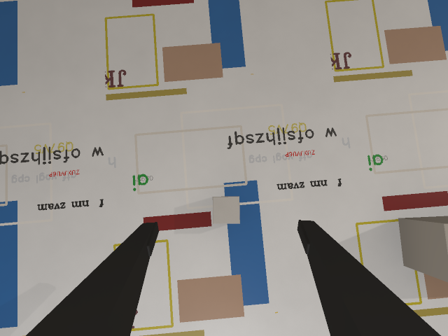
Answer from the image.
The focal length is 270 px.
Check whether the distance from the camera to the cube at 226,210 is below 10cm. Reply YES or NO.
NO

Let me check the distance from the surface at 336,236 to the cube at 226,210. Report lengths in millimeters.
120mm

